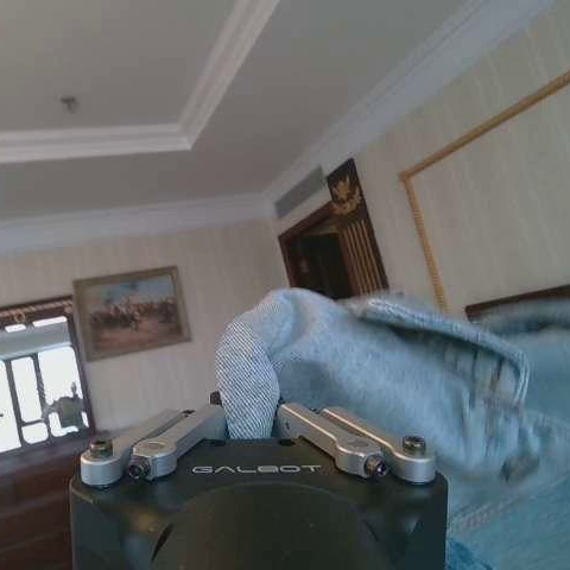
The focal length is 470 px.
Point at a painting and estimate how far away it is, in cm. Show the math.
Position in the image: (131, 311)
Endpoints: (76, 322), (183, 303)
Apparent size = √((183 - 76)² + (322 - 303)²) = 109 px
True size ≈ 81.8 cm
Depth = focal length × true size / apparent size = 470 × 81.8 / 109 = 352.7 cm
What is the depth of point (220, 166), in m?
3.26
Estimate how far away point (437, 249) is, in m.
2.51
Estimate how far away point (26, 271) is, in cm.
332.8
